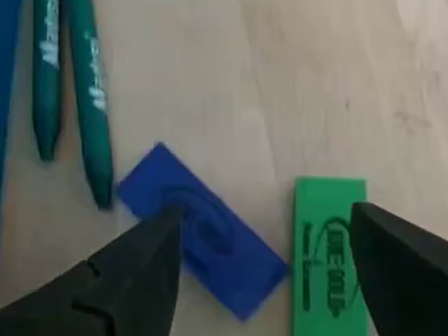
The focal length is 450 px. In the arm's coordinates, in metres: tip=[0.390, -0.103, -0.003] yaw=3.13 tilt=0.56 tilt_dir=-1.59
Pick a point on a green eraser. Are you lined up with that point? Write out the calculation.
Green eraser: pixel (327, 266)
Where the gripper would land: (264, 222)
Offset right in the picture ≈ 0.015 m
Offset up in the picture ≈ -0.011 m
Picture right, in the arm's axes = (cos(yaw), sin(yaw)) = (cos(3.13), sin(3.13)) = (-1.000, 0.012)
Picture up, in the arm's axes = (-sin(yaw), cos(yaw)) = (-0.012, -1.000)
Move = offset right · picture right + offset up · picture up = 0.015 · (-1.000, 0.012) + (-0.011) · (-0.012, -1.000) = (-0.015, 0.011) m
Target = tip + move = (0.390, -0.103) + (-0.015, 0.011) = (0.375, -0.092) m
Distance to move = √((-0.015)² + 0.011²) = 0.019 m
Lined up (within 0.02 m)? 0.019 < 0.02, so yes
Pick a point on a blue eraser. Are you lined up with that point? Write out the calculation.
Blue eraser: pixel (198, 232)
Where the gripper would land: (264, 222)
Offset right in the picture ≈ -0.017 m
Offset up in the picture ≈ -0.003 m
Picture right, in the arm's axes = (cos(yaw), sin(yaw)) = (cos(3.13), sin(3.13)) = (-1.000, 0.012)
Picture up, in the arm's axes = (-sin(yaw), cos(yaw)) = (-0.012, -1.000)
Move = offset right · picture right + offset up · picture up = -0.017 · (-1.000, 0.012) + (-0.003) · (-0.012, -1.000) = (0.017, 0.003) m
Target = tip + move = (0.390, -0.103) + (0.017, 0.003) = (0.407, -0.100) m
Distance to move = √(0.017² + 0.003²) = 0.017 m
Lined up (within 0.02 m)? 0.017 < 0.02, so yes
